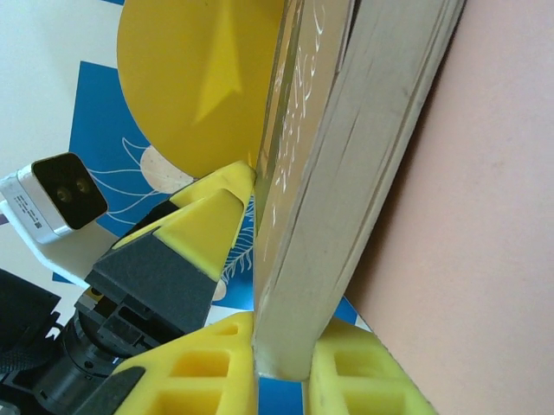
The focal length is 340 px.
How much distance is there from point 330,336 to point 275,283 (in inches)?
0.69

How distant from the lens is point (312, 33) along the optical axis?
97 millimetres

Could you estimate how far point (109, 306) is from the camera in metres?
0.18

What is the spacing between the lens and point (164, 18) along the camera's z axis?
24.7 centimetres

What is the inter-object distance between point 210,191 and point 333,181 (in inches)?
7.08

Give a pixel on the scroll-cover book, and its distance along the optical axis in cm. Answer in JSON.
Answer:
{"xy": [346, 173], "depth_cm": 6.5}

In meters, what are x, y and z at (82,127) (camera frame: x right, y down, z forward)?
(-0.348, -0.145, 0.610)

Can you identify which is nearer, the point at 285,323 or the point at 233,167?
the point at 285,323

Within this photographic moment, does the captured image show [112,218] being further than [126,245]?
Yes

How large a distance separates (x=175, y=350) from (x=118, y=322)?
0.398 ft

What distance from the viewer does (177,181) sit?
64.5 cm

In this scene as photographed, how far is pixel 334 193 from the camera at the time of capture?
66 mm

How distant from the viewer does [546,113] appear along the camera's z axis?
1.54 inches

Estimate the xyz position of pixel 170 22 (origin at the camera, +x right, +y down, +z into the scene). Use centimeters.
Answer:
(-7.7, -13.6, 24.9)

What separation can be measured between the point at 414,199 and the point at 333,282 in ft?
0.08

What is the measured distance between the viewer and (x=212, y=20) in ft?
0.83

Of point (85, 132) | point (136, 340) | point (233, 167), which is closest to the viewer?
point (136, 340)

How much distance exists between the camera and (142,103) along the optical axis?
256 mm
